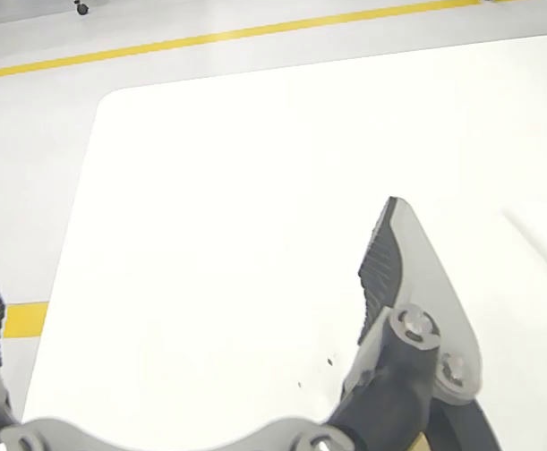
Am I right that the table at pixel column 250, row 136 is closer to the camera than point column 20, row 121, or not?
yes
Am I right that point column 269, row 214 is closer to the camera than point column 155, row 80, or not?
yes
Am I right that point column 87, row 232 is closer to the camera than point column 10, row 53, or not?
yes
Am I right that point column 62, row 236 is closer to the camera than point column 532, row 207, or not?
no
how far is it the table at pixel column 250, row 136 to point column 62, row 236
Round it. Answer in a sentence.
The distance of the table at pixel column 250, row 136 from point column 62, row 236 is about 102 cm.
